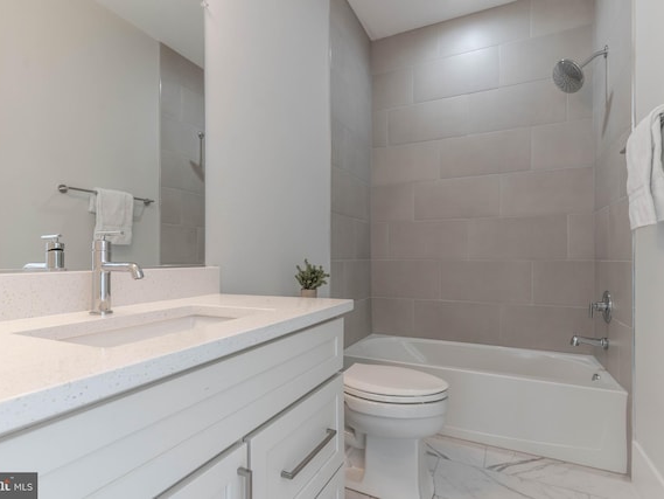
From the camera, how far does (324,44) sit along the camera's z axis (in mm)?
2236

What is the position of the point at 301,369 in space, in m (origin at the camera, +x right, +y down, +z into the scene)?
(-0.07, 0.29, 0.91)

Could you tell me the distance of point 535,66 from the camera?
2.43m

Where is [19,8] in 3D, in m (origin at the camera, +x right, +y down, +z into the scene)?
(-0.78, -0.60, 0.92)

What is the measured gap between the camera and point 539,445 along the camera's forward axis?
188 centimetres

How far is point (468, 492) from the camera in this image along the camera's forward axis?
161 cm

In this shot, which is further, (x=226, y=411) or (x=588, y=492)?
(x=588, y=492)

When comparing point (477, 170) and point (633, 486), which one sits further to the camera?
point (477, 170)

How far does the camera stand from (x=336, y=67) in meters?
2.35

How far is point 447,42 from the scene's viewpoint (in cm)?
268

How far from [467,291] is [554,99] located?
1358 millimetres

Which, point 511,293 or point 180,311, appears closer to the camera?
point 180,311

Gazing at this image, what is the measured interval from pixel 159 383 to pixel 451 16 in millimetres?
2993

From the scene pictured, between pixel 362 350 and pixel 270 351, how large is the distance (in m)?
1.85

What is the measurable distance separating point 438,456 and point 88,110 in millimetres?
2084

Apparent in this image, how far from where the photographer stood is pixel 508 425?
1.96 m

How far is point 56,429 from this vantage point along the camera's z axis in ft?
1.37

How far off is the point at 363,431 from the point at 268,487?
911 millimetres

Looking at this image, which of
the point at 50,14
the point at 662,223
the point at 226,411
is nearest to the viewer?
the point at 226,411

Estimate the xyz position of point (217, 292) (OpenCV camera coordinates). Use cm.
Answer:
(-46, 17, 148)

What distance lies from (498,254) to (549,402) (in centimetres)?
99

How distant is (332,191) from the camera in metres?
2.28

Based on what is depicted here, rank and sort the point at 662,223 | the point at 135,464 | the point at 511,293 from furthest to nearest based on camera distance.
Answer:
1. the point at 511,293
2. the point at 662,223
3. the point at 135,464
